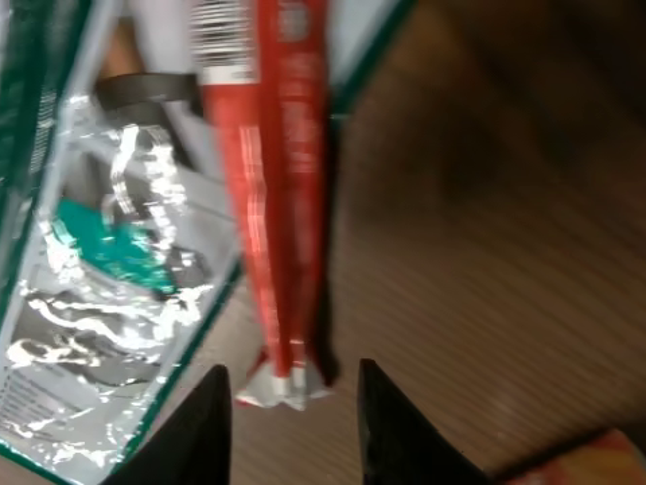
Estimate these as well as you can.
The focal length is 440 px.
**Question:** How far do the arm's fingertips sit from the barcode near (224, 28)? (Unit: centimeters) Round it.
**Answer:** Around 8 centimeters, I'd say.

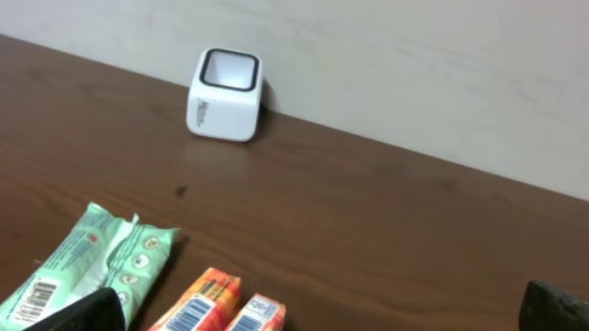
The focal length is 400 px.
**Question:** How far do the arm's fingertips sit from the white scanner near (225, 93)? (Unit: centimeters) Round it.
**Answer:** Around 43 centimeters, I'd say.

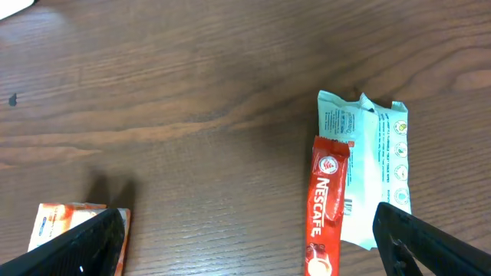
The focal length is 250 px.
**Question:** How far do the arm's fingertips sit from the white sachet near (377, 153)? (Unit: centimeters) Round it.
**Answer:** Around 16 centimeters, I'd say.

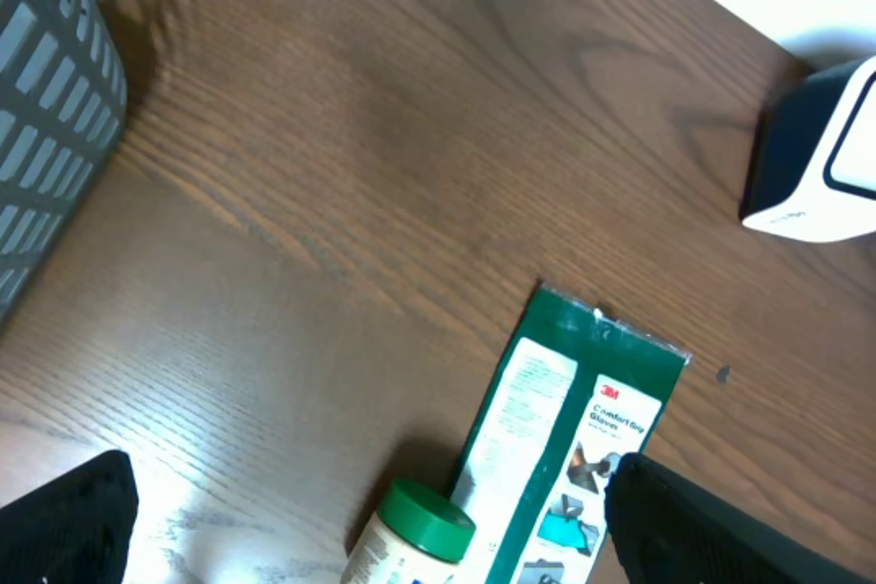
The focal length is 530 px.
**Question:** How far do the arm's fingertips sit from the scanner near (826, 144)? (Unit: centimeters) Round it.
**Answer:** Around 45 centimeters, I'd say.

